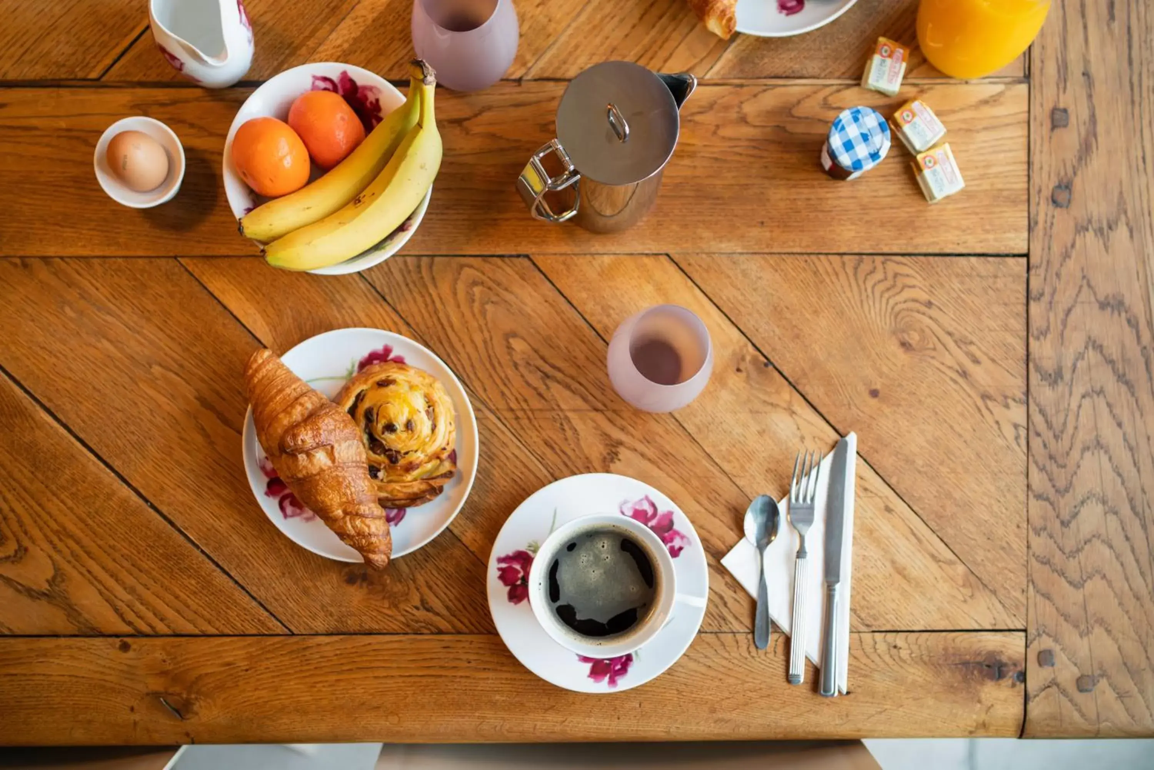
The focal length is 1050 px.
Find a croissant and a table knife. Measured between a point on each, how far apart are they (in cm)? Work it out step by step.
Croissant: at (316, 455), depth ≈ 79.1 cm
Table knife: at (834, 561), depth ≈ 87.8 cm
Offset across the image ≈ 42.1 cm
Depth offset = 87.8 - 79.1 = 8.7 cm
Straight-line distance = sqrt(offset across the image^2 + depth offset^2) = sqrt(42.1^2 + 8.7^2) = 43.0 cm
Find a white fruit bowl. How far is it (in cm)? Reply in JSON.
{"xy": [279, 103], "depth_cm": 85.1}
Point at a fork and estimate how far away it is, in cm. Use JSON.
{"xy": [801, 562], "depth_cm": 87.8}
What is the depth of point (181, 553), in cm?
88.7
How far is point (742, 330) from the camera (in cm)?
89.9
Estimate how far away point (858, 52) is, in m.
0.909
